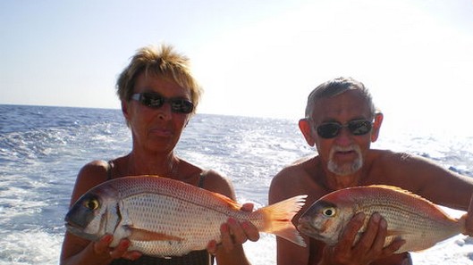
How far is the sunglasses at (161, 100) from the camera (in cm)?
140.2
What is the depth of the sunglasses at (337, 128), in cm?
145.7
